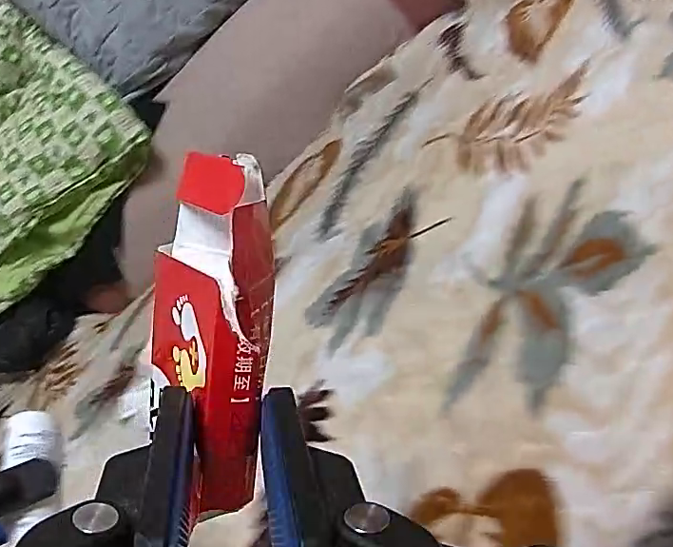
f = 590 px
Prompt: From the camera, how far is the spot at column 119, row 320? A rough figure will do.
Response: 84 centimetres.

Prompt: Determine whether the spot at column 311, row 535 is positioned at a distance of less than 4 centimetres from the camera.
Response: No.

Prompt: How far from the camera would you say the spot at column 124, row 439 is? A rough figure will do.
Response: 56 centimetres.

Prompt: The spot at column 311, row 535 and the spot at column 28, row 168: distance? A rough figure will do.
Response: 91 centimetres.

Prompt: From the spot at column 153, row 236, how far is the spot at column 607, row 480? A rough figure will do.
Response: 77 centimetres.

